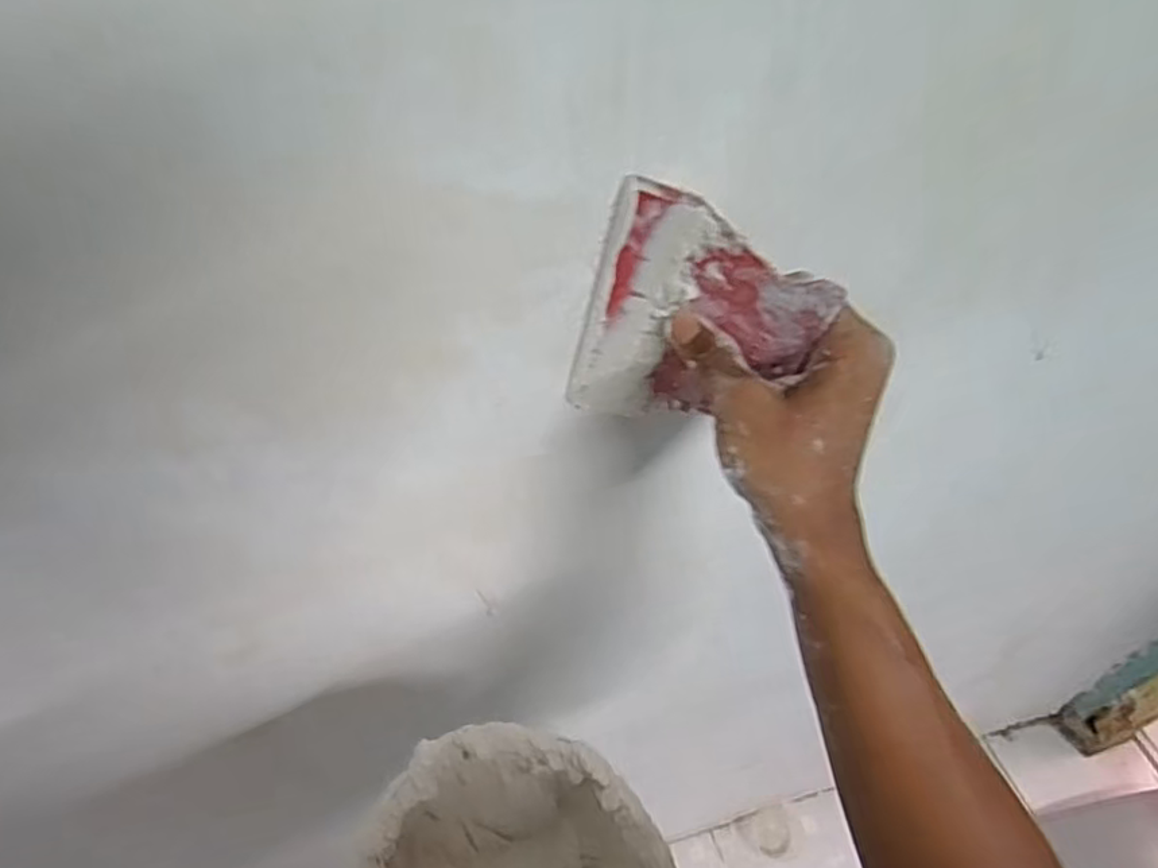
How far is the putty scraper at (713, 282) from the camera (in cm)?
36.2
